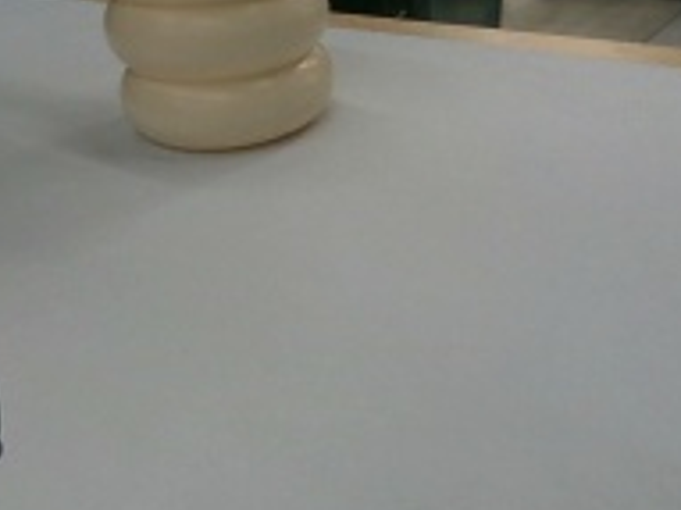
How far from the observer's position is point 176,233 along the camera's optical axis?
29.3 centimetres

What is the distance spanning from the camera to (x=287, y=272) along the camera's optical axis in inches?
10.44

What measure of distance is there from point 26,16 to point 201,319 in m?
0.484

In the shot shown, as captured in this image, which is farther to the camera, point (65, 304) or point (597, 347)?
point (65, 304)

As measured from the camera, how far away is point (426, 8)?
5.509ft

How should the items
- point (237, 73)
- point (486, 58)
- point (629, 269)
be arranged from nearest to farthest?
point (629, 269)
point (237, 73)
point (486, 58)

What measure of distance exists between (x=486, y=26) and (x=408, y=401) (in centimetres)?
223.5

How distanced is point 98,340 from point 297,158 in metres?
0.141

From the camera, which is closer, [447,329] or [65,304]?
[447,329]

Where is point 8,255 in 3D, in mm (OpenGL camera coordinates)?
(-124, 0, -287)

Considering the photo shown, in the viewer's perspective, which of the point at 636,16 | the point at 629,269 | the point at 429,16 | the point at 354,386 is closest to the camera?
the point at 354,386

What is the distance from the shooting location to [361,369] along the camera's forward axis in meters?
0.218

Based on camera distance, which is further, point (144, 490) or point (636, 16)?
point (636, 16)

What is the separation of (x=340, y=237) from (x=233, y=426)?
0.331 feet

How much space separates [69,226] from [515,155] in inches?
7.30

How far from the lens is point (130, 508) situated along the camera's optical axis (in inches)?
7.07

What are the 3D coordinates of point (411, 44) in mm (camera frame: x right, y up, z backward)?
(43, 128, -481)

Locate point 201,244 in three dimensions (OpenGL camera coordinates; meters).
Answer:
(-0.051, 0.004, -0.285)

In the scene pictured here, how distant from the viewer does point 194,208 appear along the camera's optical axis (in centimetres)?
30.9

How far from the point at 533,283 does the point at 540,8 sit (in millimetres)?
3209

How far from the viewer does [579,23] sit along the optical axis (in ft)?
9.895

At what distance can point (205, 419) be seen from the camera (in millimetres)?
205

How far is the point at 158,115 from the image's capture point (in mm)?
348
